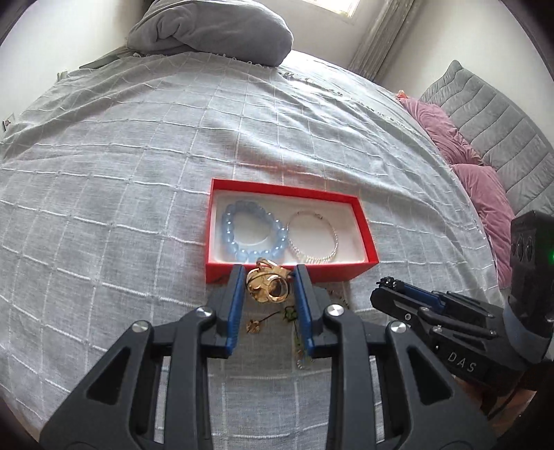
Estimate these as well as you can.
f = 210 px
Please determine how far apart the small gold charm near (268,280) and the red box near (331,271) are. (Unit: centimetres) 10.8
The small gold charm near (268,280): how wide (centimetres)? 2.6
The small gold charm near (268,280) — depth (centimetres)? 11.9
